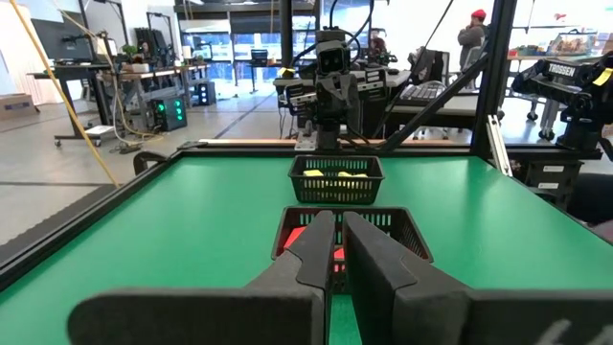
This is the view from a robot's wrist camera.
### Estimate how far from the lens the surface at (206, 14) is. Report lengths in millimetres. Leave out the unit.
5097

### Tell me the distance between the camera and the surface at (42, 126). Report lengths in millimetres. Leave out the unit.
5041

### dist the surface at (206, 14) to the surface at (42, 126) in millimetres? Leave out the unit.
3264

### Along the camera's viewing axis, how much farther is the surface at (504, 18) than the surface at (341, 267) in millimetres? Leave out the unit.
336

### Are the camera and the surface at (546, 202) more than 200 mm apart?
Yes

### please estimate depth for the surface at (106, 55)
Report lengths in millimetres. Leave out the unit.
4051

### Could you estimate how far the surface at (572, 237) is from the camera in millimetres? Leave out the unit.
441

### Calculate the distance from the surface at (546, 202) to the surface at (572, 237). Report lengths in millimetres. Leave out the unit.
113

